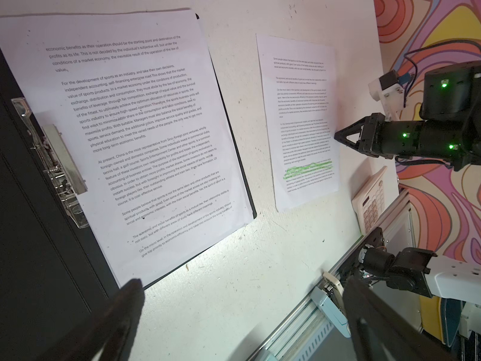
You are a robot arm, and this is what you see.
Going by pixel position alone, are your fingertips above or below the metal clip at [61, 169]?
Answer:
The fingertips appear below the metal clip at [61, 169] in the shot.
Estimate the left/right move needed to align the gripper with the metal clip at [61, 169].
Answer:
Maybe 18.9 centimetres left.
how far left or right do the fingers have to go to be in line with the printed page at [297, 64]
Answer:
11.7 centimetres right, approximately.
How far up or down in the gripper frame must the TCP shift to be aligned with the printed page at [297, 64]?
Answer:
Move 9.5 centimetres up.
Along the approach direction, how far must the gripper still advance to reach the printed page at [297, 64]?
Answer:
The printed page at [297, 64]: 37.9 centimetres.
